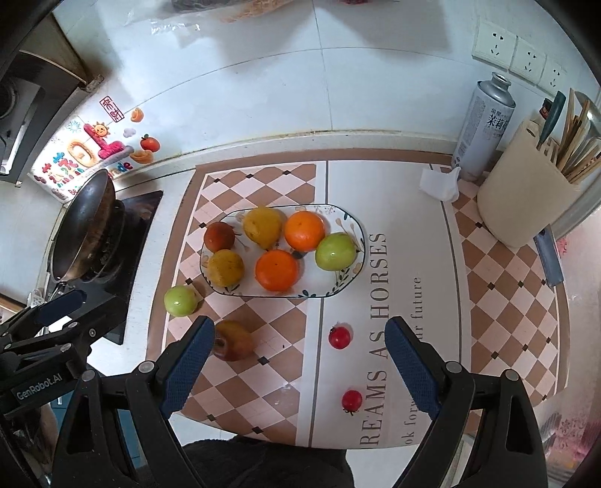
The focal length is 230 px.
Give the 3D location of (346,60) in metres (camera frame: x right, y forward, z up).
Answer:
(0.079, 0.281, 0.327)

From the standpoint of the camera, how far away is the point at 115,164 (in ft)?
1.68

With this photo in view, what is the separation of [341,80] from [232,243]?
353 millimetres

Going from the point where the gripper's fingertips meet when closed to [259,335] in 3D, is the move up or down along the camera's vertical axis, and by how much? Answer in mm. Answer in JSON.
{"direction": "down", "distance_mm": 92}

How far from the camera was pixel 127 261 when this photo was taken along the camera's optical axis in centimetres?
46.0

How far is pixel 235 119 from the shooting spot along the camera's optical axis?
42.0cm

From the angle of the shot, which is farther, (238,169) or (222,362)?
(238,169)

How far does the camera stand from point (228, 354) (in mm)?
297

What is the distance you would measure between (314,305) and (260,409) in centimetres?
19.3

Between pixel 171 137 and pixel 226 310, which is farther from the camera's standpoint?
pixel 171 137

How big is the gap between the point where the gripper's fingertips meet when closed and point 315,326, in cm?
22.7

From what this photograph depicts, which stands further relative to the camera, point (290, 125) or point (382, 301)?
point (290, 125)

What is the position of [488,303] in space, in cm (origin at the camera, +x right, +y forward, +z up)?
(32.6, 29.5, -8.4)

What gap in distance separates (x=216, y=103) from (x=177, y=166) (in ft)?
0.78

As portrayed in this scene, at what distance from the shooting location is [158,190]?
546mm

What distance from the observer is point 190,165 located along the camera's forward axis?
531 mm

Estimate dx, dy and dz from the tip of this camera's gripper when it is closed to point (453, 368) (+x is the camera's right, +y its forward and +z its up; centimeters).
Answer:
(5.7, -6.4, -0.6)

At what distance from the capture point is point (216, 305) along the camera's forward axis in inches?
15.12

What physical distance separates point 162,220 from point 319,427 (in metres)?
0.55

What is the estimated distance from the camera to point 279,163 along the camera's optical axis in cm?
48.6

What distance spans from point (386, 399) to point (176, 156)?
2.303 feet

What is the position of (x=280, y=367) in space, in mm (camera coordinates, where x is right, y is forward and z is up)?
(-30, 326, -173)

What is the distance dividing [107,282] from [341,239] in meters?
0.58

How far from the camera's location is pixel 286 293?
348mm

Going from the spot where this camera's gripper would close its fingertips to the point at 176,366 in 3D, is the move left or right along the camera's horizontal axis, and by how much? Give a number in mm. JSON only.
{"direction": "left", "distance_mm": 48}

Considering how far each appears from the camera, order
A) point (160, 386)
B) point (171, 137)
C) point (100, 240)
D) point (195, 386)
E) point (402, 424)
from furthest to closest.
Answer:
1. point (171, 137)
2. point (100, 240)
3. point (195, 386)
4. point (402, 424)
5. point (160, 386)

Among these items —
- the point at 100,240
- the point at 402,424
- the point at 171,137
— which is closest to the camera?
the point at 402,424
